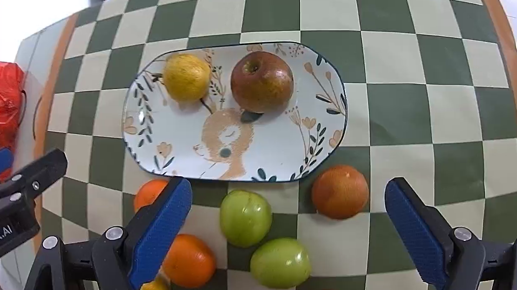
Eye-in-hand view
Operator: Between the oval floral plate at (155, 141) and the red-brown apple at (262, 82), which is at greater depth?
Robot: The oval floral plate is further.
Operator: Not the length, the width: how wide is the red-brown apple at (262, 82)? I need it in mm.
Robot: Around 63 millimetres, I'd say.
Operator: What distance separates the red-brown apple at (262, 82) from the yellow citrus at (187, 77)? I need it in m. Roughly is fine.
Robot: Close to 0.08 metres.
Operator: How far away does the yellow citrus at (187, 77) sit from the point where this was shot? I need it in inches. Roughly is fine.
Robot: Somewhere near 10 inches.
